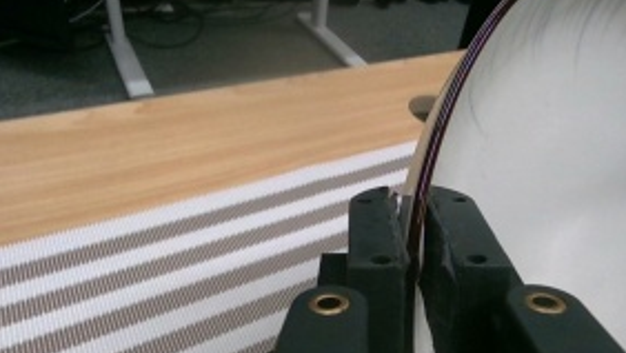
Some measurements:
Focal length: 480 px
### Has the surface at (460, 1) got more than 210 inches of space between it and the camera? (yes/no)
no

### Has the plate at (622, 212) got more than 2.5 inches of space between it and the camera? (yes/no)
yes

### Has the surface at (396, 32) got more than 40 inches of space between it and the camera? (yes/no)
yes

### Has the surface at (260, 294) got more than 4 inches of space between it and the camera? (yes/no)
yes

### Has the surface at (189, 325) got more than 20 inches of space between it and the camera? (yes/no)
no

